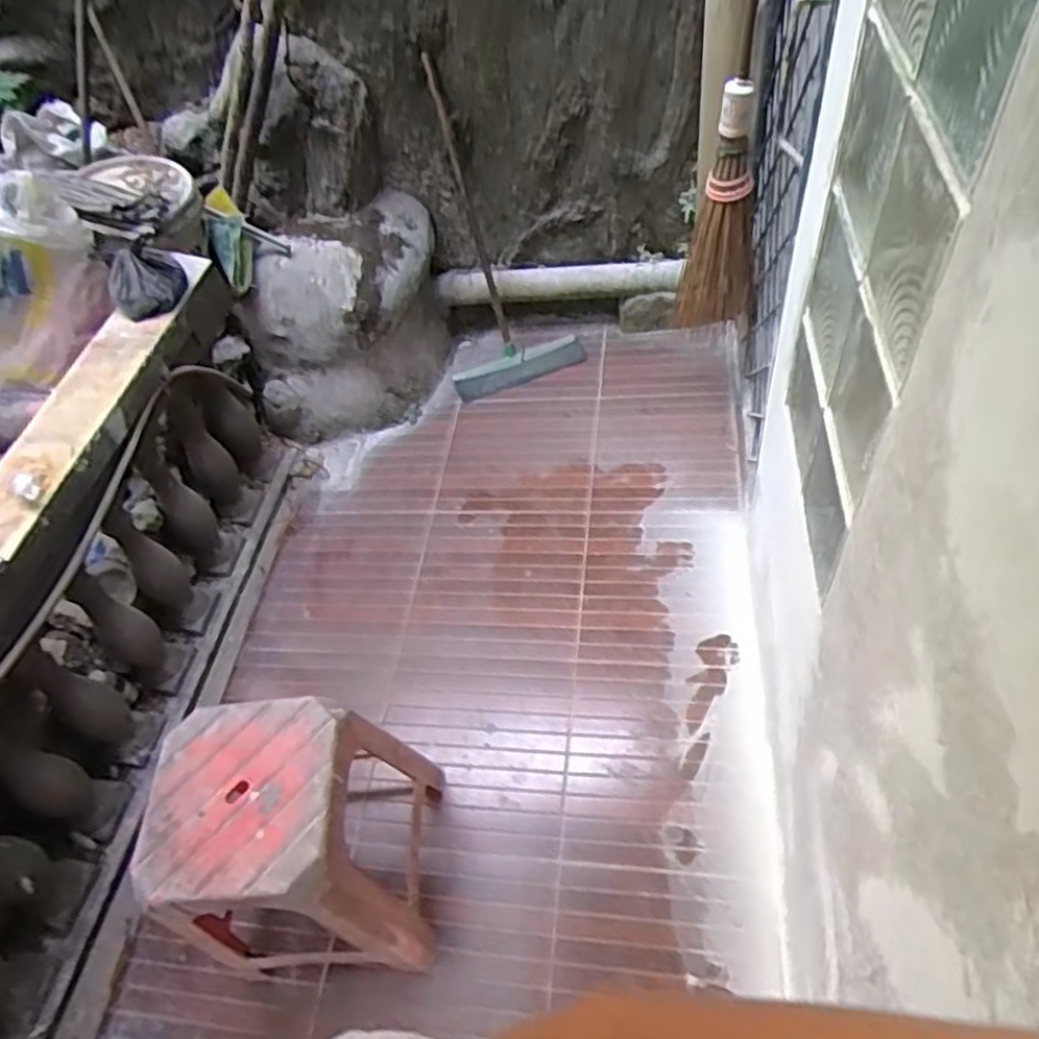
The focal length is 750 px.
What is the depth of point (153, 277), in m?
1.51
